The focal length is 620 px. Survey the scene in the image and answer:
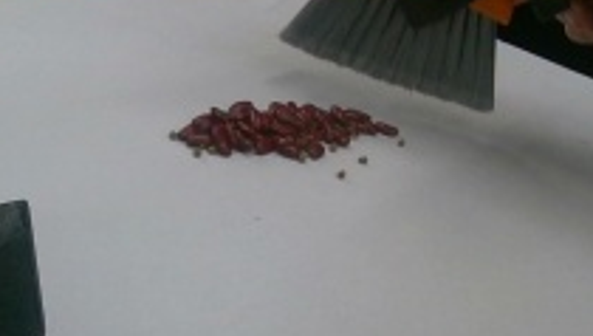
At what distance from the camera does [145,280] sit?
0.231 metres

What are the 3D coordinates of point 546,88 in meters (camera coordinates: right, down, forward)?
(0.213, -0.067, 0.536)

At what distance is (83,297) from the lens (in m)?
0.217

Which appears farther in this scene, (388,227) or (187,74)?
(187,74)

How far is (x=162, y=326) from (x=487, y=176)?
231mm

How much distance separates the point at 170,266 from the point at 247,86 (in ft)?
0.599

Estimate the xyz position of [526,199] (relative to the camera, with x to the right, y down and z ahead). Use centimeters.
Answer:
(13.4, 1.9, 36.1)

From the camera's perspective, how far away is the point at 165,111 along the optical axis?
0.345 metres

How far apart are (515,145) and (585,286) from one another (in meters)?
0.143

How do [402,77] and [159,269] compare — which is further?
[402,77]

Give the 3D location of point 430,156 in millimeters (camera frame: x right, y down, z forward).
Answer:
(81, -6, 376)

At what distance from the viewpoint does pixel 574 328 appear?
0.884 ft

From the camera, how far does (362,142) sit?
14.62 inches

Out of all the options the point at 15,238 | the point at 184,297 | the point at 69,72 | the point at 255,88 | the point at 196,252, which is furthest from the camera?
the point at 255,88

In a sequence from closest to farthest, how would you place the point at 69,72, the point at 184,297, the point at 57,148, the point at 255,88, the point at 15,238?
1. the point at 15,238
2. the point at 184,297
3. the point at 57,148
4. the point at 69,72
5. the point at 255,88

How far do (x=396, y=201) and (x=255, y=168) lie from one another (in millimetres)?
76

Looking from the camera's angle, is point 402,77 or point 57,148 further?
point 402,77

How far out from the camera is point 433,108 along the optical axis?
442mm

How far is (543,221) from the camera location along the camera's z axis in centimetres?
34.3

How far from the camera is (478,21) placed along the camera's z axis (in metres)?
0.396

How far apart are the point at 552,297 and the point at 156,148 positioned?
0.670 ft

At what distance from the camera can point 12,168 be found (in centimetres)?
27.0

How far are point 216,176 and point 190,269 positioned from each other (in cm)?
7.0
